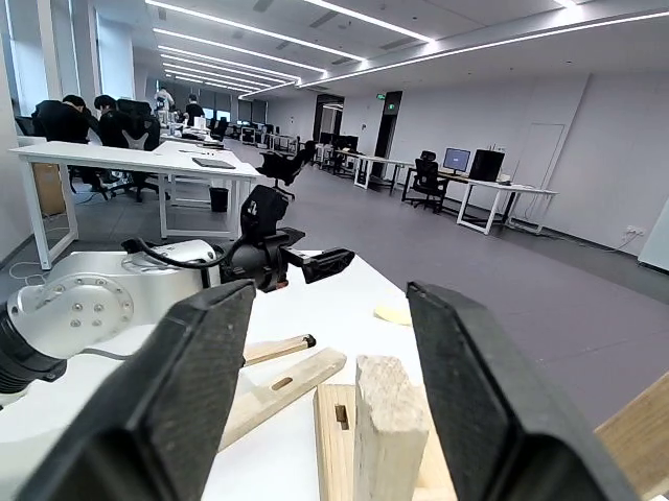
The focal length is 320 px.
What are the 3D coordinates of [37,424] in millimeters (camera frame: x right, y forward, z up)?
(-302, 319, -159)

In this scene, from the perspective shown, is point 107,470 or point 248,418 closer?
point 107,470

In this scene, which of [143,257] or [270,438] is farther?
[270,438]

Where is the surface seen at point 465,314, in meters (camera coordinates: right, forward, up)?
(0.030, 0.071, -0.010)

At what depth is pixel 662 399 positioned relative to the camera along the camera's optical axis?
0.630 feet

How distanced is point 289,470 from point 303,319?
0.286 m

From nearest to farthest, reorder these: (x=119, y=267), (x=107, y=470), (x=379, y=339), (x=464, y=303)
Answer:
(x=107, y=470)
(x=464, y=303)
(x=119, y=267)
(x=379, y=339)

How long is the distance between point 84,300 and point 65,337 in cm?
3.3

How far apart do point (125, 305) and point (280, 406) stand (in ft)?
0.707

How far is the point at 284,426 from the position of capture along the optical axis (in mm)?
366

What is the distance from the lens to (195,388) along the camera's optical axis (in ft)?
0.211

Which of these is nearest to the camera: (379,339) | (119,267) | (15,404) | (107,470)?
(107,470)

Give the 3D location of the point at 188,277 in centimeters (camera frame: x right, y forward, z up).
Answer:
(-12.1, 26.7, -0.7)

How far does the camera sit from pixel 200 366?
67 mm

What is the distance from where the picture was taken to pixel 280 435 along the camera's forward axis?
354mm

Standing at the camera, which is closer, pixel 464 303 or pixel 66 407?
pixel 464 303

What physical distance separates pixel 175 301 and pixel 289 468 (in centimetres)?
20.3

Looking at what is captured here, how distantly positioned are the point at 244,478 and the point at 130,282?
0.213 meters

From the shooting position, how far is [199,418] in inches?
2.59

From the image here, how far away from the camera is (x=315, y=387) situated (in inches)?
16.81

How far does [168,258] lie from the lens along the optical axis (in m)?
0.258

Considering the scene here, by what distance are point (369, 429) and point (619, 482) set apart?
0.131 metres

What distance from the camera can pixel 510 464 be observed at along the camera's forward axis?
0.053 meters
